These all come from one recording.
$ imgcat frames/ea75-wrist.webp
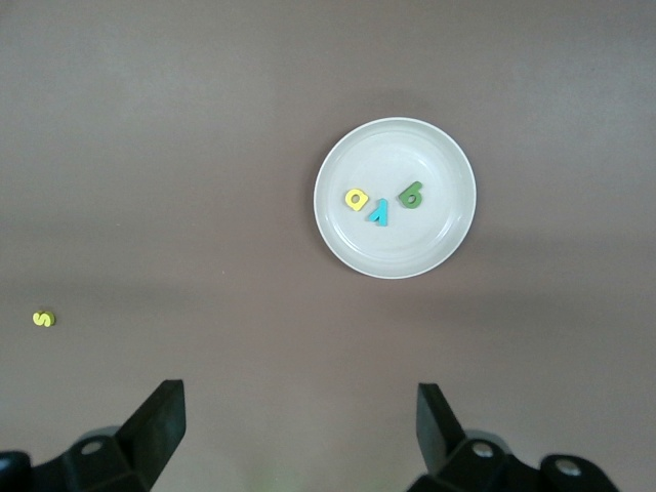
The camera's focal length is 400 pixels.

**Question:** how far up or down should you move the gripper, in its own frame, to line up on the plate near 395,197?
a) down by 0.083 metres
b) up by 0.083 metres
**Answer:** b

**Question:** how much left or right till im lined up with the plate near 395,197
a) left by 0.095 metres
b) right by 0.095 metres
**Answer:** b

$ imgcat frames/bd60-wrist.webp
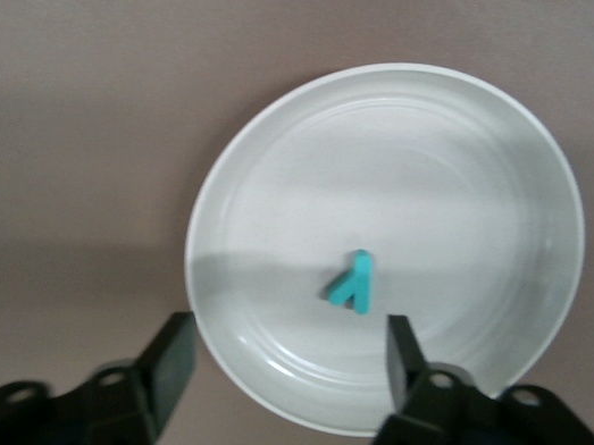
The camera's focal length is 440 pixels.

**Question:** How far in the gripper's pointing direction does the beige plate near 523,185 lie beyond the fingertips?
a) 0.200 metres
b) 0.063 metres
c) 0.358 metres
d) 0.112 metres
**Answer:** b

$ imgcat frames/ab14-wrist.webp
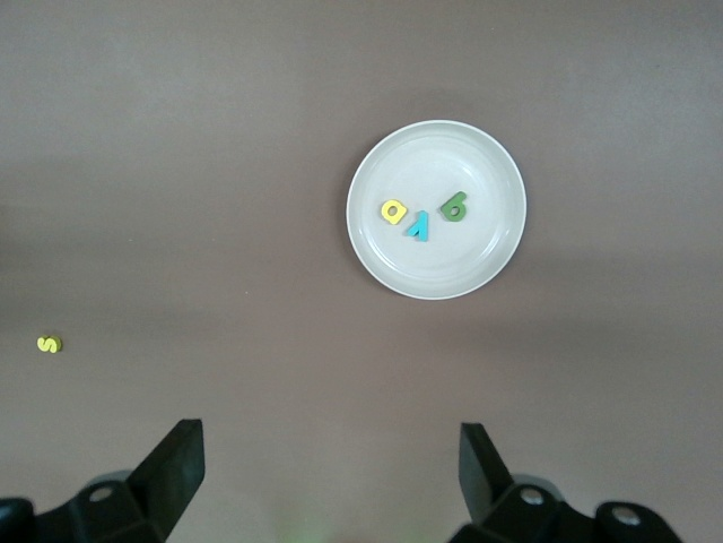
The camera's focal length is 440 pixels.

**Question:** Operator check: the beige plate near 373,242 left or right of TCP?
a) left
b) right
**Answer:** b

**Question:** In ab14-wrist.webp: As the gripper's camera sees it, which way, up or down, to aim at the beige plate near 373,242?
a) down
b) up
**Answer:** b

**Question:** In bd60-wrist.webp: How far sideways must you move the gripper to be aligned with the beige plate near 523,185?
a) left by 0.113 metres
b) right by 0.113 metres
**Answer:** b

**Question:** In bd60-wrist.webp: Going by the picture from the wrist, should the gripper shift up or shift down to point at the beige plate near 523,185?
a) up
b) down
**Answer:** a

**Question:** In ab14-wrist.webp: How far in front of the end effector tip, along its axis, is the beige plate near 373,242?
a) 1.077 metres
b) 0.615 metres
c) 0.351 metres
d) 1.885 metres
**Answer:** c

